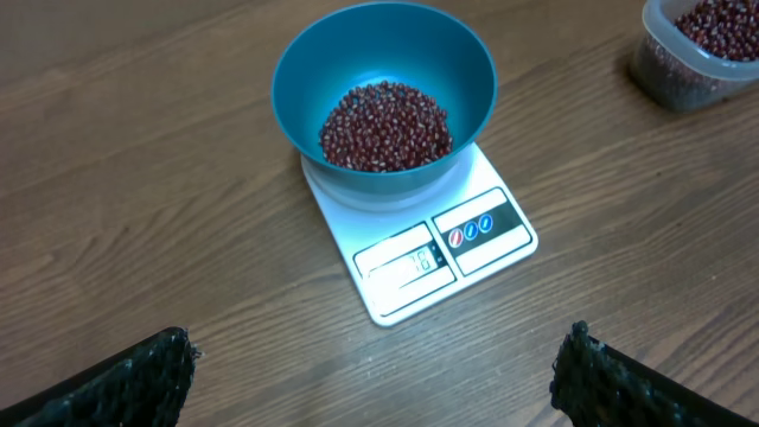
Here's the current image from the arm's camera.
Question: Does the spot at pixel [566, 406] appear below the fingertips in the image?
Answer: yes

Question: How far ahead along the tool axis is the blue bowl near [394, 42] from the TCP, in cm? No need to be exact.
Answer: 30 centimeters

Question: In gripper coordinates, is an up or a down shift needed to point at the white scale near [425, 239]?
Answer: down

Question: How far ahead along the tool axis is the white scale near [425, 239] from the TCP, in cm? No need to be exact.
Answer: 20 centimeters

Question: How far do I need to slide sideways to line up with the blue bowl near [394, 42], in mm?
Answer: right: 12 millimeters

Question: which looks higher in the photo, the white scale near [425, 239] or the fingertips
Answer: the white scale near [425, 239]

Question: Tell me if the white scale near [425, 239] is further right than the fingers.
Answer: yes

